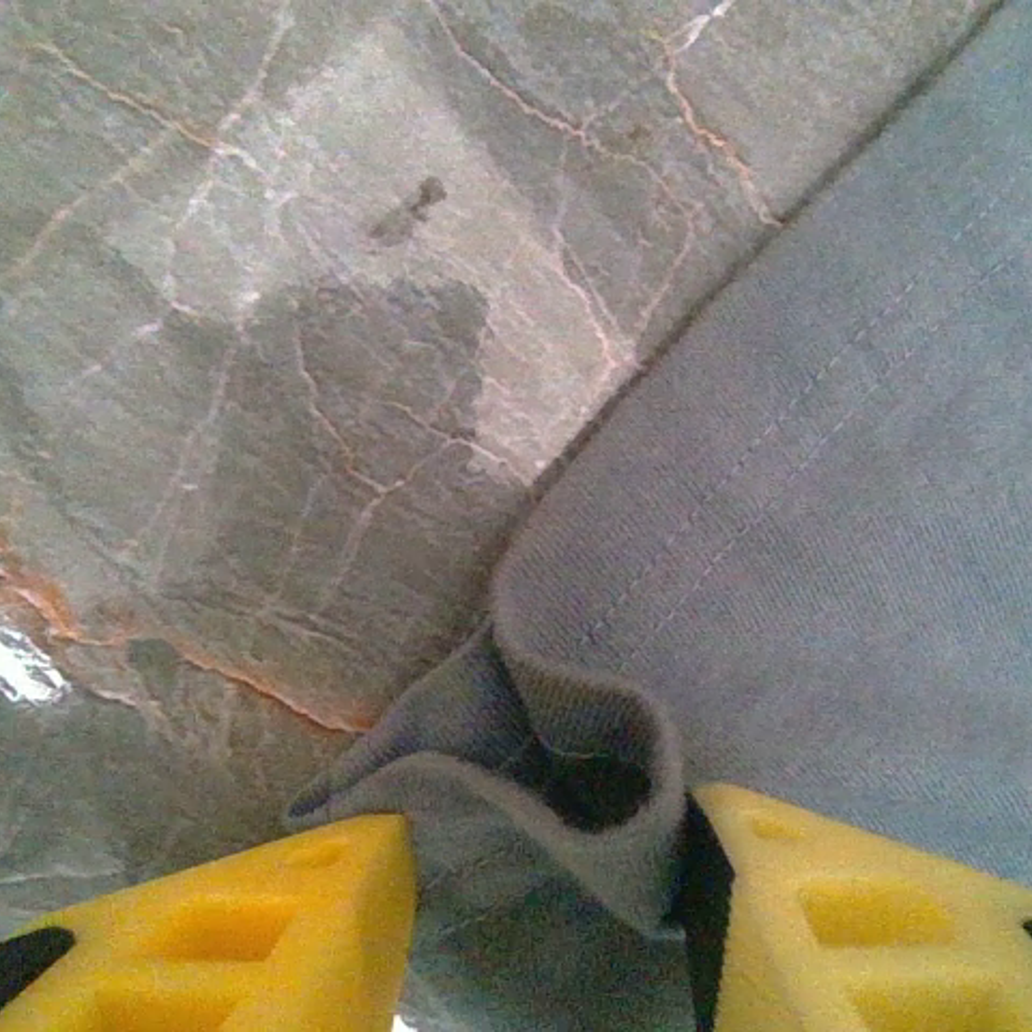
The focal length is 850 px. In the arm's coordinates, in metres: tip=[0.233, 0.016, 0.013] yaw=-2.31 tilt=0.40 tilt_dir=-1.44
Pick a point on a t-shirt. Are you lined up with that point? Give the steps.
T-shirt: at (929, 431)
Spot straight below the gripper: (542, 831)
Gap right in the picture ≈ 0.051 m
Gap up in the picture ≈ 0.042 m
Picture right, in the arm's axes = (cos(yaw), sin(yaw)) = (cos(-2.31), sin(-2.31)) = (-0.674, -0.739)
Picture up, in the arm's axes = (-sin(yaw), cos(yaw)) = (0.739, -0.674)
Move = gap right * picture right + gap up * picture up = 0.051 * (-0.674, -0.739) + 0.042 * (0.739, -0.674) = (-0.003, -0.066) m
Goal = tip + move = (0.233, 0.016) + (-0.003, -0.066) = (0.230, -0.050) m
Length of the move = sqrt((-0.003)^2 + (-0.066)^2) = 0.066 m
Lined up (within 0.02 m)? 0.066 >= 0.02, so no
